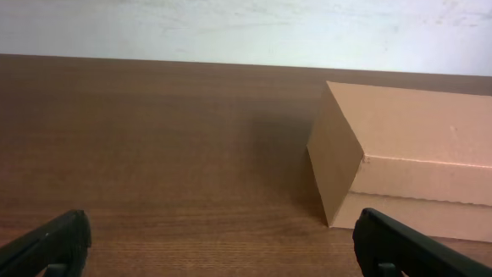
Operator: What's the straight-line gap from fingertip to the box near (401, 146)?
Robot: About 20.9 cm.
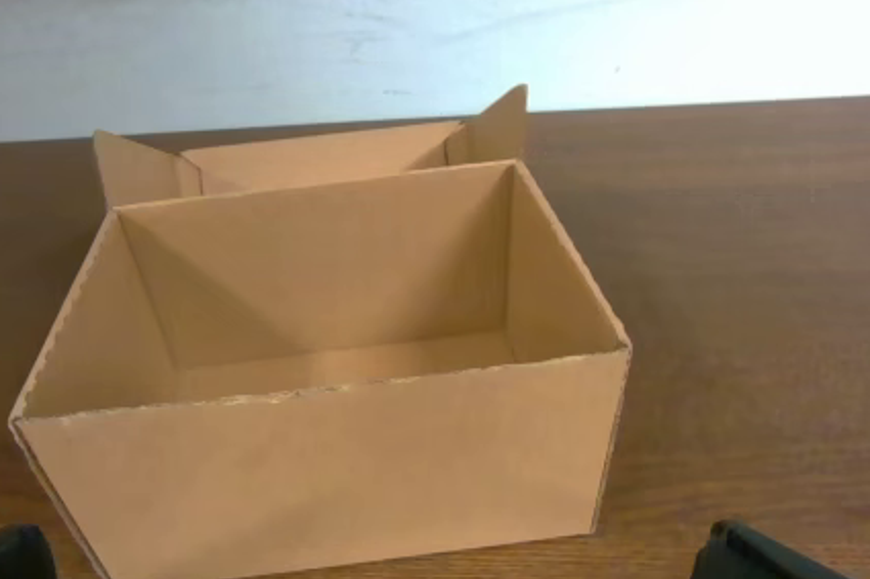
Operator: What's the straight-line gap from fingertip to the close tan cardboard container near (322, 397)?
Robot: About 11.4 cm.
